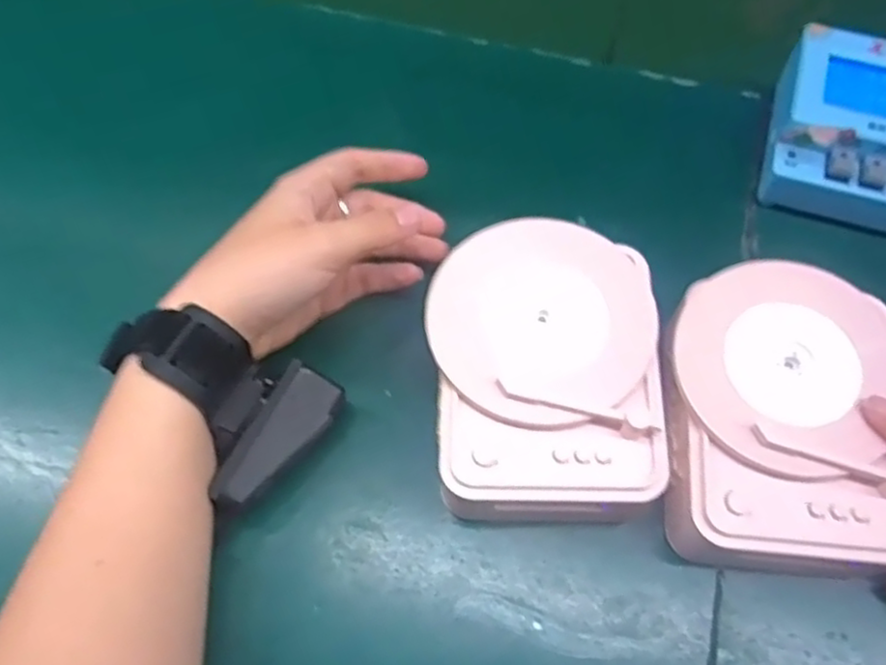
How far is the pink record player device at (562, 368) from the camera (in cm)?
32.5
